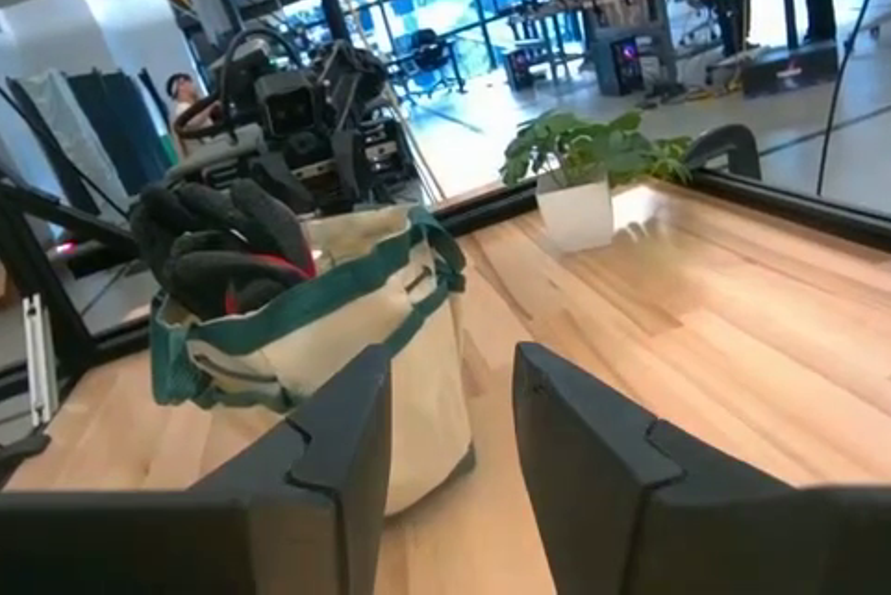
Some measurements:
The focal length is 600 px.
What's the forward offset of the bag at column 258, row 356 from the fingertips along the tool axis?
A) 73.4 centimetres B) 34.7 centimetres C) 7.7 centimetres D) 16.4 centimetres
Answer: D) 16.4 centimetres
To get my fingers lined up with the bag at column 258, row 356, which way and how far do I move sideways?
A) left: 8.0 centimetres B) right: 8.0 centimetres
Answer: A) left: 8.0 centimetres
